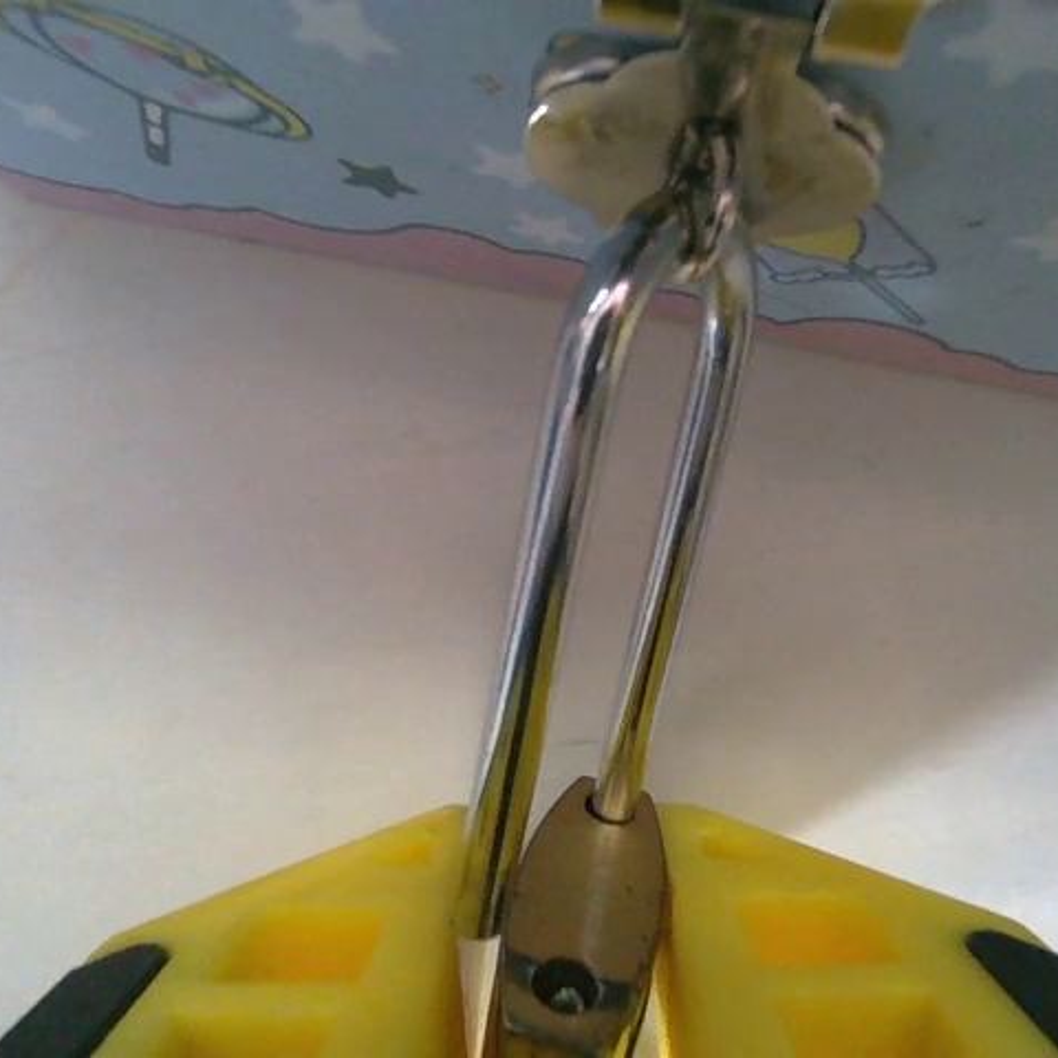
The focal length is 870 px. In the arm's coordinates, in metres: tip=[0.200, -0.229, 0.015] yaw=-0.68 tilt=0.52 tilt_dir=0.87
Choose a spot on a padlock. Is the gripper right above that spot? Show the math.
Padlock: pixel (585, 937)
Where the gripper would land: (564, 850)
Offset right in the image: about 0.002 m
Offset up in the image: about -0.002 m
Image right, in the arm's axes = (cos(yaw), sin(yaw)) = (cos(-0.68), sin(-0.68)) = (0.778, -0.629)
Image up, in the arm's axes = (-sin(yaw), cos(yaw)) = (0.629, 0.778)
Move = offset right * image right + offset up * image up = 0.002 * (0.778, -0.629) + (-0.002) * (0.629, 0.778) = (0.000, -0.003) m
Target = tip + move = (0.200, -0.229) + (0.000, -0.003) = (0.200, -0.232) m
Distance to move = sqrt(0.000^2 + (-0.003)^2) = 0.003 m
Lined up (within 0.02 m)? 0.003 < 0.02, so yes
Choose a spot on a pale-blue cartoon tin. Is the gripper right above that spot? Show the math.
Pale-blue cartoon tin: pixel (285, 89)
Where the gripper would land: (564, 850)
Offset right in the image: about -0.020 m
Offset up in the image: about 0.064 m
Image right, in the arm's axes = (cos(yaw), sin(yaw)) = (cos(-0.68), sin(-0.68)) = (0.778, -0.629)
Image up, in the arm's axes = (-sin(yaw), cos(yaw)) = (0.629, 0.778)
Move = offset right * image right + offset up * image up = -0.020 * (0.778, -0.629) + 0.064 * (0.629, 0.778) = (0.025, 0.062) m
Target = tip + move = (0.200, -0.229) + (0.025, 0.062) = (0.225, -0.167) m
Distance to move = sqrt(0.025^2 + 0.062^2) = 0.067 m
Lined up (within 0.02 m)? 0.067 >= 0.02, so no
